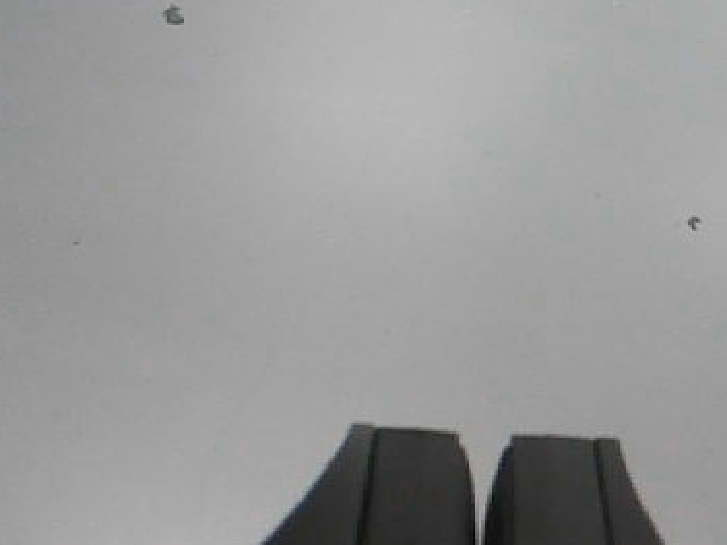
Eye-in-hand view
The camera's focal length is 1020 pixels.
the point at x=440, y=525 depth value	9.3 centimeters
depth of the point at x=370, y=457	10.2 centimeters
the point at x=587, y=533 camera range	9.2 centimeters
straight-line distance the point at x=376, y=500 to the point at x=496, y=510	1.2 centimeters
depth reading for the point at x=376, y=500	9.6 centimeters
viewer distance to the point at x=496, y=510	9.9 centimeters
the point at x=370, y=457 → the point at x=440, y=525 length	1.2 centimeters
